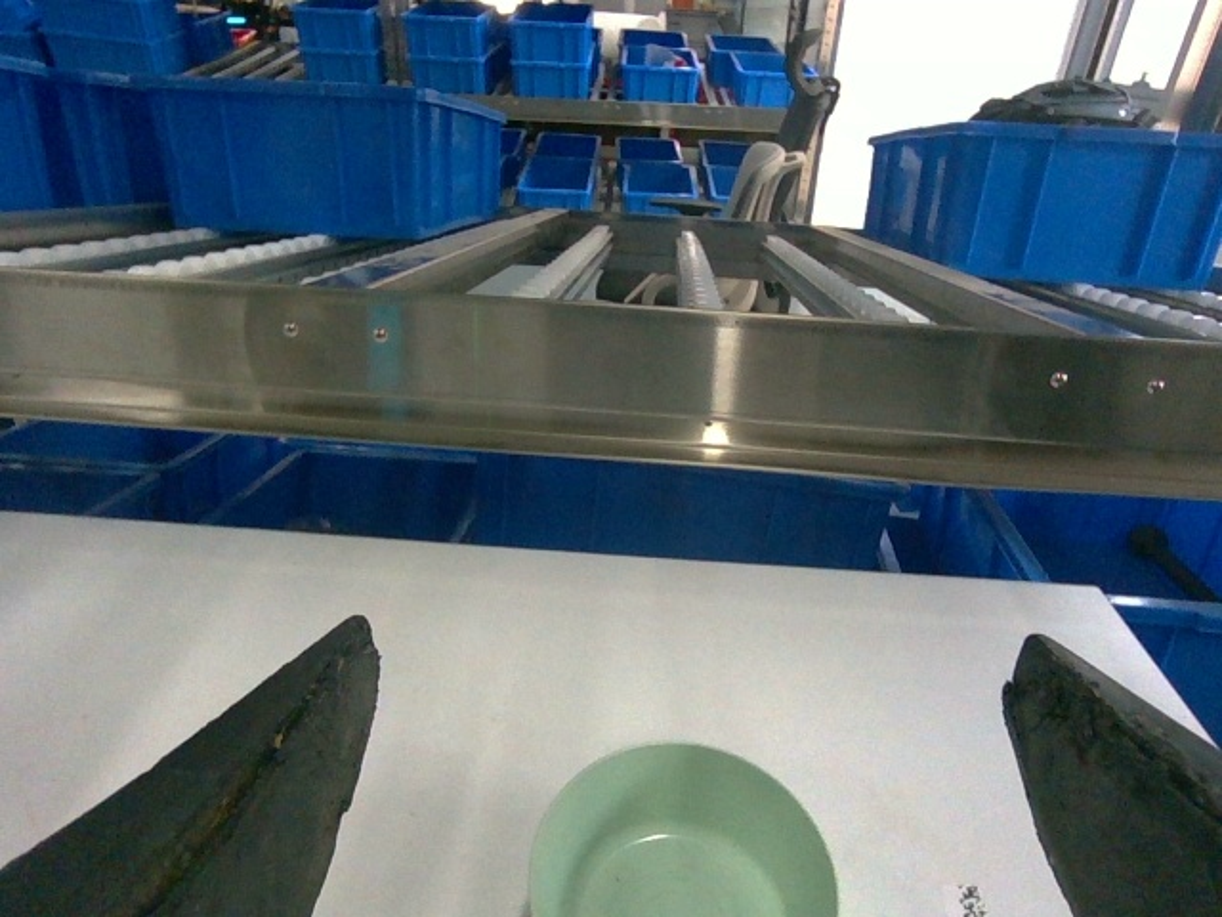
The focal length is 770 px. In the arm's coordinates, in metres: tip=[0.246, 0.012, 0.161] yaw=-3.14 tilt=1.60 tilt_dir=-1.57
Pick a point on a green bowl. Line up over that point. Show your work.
Green bowl: at (682, 841)
Going straight down, the gripper lands: below the picture
Error right in the picture ~ 0.021 m
Error up in the picture ~ 0.147 m
Picture right, in the arm's axes = (cos(yaw), sin(yaw)) = (cos(-3.14), sin(-3.14)) = (-1.000, -0.002)
Picture up, in the arm's axes = (-sin(yaw), cos(yaw)) = (0.002, -1.000)
Move = error right * picture right + error up * picture up = 0.021 * (-1.000, -0.002) + 0.147 * (0.002, -1.000) = (-0.021, -0.147) m
Target = tip + move = (0.246, 0.012) + (-0.021, -0.147) = (0.225, -0.135) m
Length of the move = sqrt((-0.021)**2 + (-0.147)**2) = 0.148 m
Already lined up (within 0.02 m)? 0.148 >= 0.02, so no
